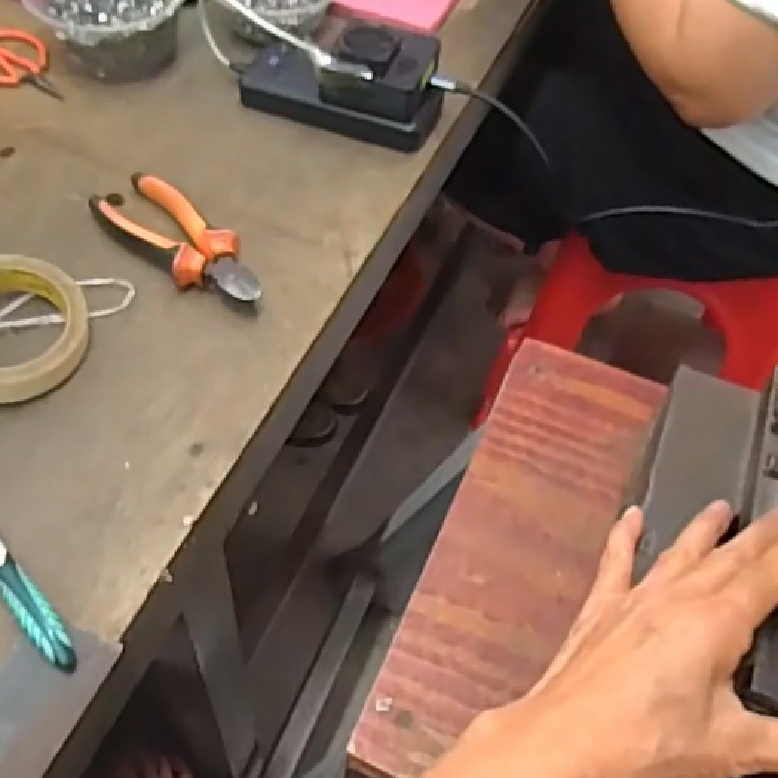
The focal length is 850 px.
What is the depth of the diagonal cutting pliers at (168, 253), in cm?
58.5
